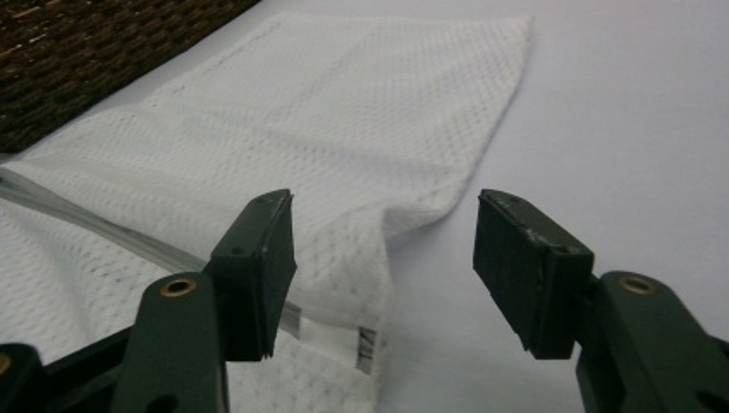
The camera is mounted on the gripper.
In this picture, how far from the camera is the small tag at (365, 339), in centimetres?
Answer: approx. 13.6 centimeters
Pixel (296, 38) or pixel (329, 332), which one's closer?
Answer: pixel (329, 332)
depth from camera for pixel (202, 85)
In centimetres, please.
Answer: approx. 33.0 centimeters
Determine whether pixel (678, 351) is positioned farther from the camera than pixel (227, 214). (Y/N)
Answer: N
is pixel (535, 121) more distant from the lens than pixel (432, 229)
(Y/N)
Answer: Y
